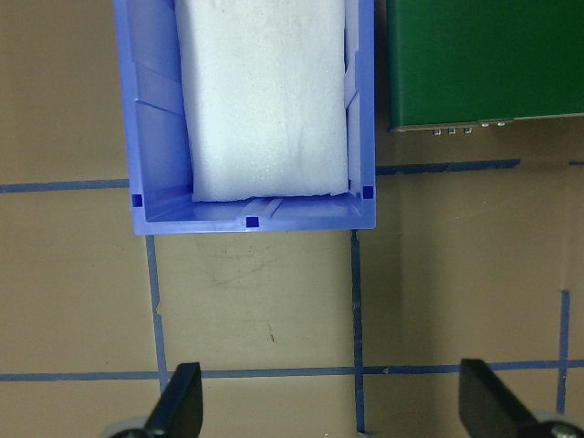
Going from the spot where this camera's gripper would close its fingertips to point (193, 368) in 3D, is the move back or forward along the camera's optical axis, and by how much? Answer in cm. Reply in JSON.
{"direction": "back", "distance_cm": 1.9}

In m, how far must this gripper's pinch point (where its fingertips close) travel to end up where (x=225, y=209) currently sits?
0.28

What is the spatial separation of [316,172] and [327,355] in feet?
0.73

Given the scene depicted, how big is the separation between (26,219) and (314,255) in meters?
0.34

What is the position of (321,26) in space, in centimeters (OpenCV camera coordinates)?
(2.7, -19.4, 42.2)

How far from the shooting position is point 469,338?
497 millimetres

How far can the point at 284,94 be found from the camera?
0.43 m

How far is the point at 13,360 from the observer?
0.53 meters

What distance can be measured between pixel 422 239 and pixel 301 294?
0.500ft

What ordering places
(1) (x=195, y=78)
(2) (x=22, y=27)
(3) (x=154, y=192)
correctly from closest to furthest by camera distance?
(3) (x=154, y=192) → (1) (x=195, y=78) → (2) (x=22, y=27)

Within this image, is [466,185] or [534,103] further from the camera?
[466,185]

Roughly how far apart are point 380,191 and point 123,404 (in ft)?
1.35

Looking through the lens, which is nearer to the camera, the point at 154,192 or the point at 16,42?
the point at 154,192

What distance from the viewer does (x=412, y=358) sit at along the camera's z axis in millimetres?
503

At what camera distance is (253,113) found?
437 mm

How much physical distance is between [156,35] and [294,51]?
13.2 centimetres

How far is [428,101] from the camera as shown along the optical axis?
389 mm

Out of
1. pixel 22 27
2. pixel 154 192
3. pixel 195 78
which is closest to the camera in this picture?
pixel 154 192

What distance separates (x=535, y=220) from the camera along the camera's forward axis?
474mm

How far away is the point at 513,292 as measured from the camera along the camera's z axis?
48.7cm

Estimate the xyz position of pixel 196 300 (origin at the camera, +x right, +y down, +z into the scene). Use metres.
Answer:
(-0.117, 0.095, 0.504)

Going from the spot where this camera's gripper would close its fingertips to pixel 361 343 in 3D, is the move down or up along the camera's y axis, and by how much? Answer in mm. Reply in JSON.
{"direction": "down", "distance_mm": 89}

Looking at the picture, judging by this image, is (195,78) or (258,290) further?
(258,290)

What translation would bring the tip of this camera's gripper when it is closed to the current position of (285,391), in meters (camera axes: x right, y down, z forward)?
(-0.024, 0.151, 0.356)

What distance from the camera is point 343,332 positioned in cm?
50.2

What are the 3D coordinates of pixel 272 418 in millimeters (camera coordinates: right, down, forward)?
(-27, 244, 522)

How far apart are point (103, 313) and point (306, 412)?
0.28 metres
